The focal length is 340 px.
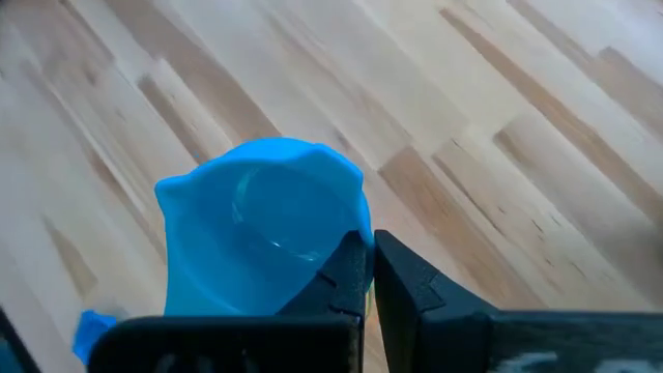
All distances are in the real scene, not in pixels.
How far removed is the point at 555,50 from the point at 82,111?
1.605 feet

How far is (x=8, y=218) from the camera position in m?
0.41

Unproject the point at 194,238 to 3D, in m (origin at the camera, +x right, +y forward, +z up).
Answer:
(-0.050, 0.116, -0.018)

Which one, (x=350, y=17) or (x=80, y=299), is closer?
(x=350, y=17)

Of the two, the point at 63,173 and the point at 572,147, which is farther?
the point at 63,173

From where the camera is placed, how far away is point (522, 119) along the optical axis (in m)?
0.28

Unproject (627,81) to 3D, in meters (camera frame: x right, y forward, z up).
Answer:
(0.228, 0.263, 0.084)

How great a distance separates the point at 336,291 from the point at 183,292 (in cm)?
7.5

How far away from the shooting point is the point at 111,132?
14.76 inches

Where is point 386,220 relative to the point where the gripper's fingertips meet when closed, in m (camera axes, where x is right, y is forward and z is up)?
(0.033, 0.196, -0.011)

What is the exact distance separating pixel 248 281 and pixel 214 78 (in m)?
0.28

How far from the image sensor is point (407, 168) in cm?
30.1

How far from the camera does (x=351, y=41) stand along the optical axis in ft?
1.03

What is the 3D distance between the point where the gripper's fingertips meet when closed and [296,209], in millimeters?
33

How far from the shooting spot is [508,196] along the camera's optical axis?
0.927 ft

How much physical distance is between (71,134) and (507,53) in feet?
1.54

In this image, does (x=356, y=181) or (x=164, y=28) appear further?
(x=164, y=28)

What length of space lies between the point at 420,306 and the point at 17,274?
53.9 centimetres

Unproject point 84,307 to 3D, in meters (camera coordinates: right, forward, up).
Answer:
(-0.292, 0.381, -0.138)

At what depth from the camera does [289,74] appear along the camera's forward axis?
0.33 metres

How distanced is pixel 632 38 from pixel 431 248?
229 millimetres

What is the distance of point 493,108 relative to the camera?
285mm

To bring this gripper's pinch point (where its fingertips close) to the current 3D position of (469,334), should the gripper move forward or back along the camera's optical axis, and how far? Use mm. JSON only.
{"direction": "back", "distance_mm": 68}

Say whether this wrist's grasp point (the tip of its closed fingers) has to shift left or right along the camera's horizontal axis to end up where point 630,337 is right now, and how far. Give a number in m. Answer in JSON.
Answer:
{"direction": "right", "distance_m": 0.020}

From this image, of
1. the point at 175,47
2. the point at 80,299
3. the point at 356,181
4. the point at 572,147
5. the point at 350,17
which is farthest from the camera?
the point at 80,299

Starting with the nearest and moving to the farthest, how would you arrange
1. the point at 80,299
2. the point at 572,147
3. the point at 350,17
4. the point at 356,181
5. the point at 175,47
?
the point at 356,181, the point at 572,147, the point at 350,17, the point at 175,47, the point at 80,299

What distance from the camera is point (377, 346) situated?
307 millimetres
